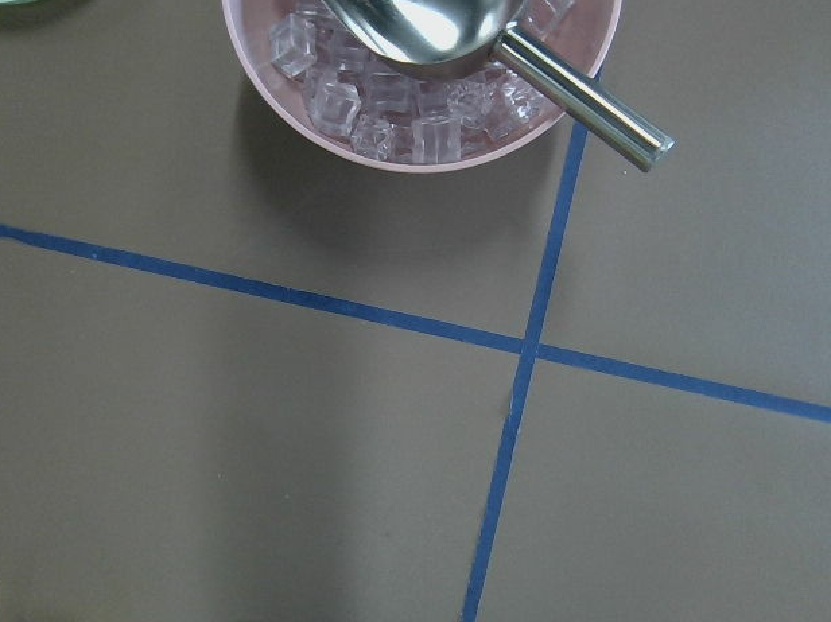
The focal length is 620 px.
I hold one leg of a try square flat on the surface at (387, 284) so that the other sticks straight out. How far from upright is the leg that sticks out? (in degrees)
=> 0°
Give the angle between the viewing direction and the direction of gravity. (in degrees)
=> 2°
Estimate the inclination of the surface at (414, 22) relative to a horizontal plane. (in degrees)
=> 24°
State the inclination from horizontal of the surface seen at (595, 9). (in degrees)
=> 68°
